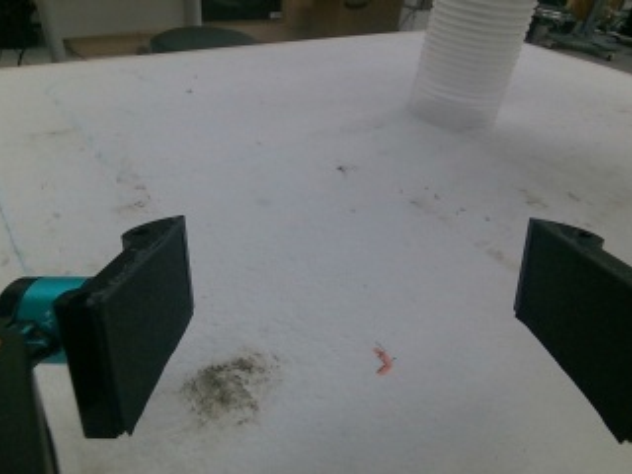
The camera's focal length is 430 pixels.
(1) How far back from the lens is the small red scrap at [386, 362]?
Solution: 6.1 inches
(2) Between the surface at [291, 241] and the small red scrap at [386, 362], how far is it?
Solution: 2.9 inches
(3) Could you estimate how far the surface at [372, 401] is from the camera?
Solution: 5.6 inches
(4) Is the surface at [291, 241] nearer to the point the photo was taken from than the surface at [465, 216]?
Solution: Yes
(5) How far do you reckon the surface at [180, 449] is from the surface at [605, 32]?
Solution: 192.8 inches
